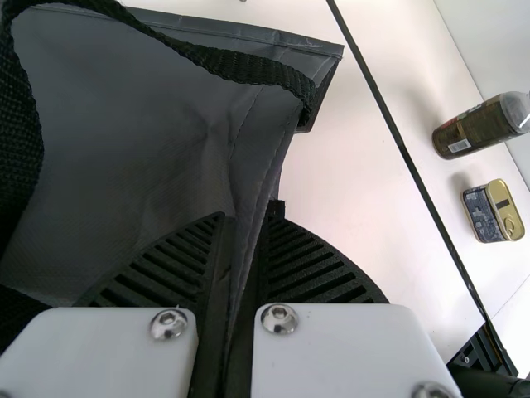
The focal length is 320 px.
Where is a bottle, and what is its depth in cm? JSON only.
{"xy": [498, 120], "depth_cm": 44.0}
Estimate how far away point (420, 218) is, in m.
0.488
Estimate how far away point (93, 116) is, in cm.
23.4
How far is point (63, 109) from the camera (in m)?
0.232
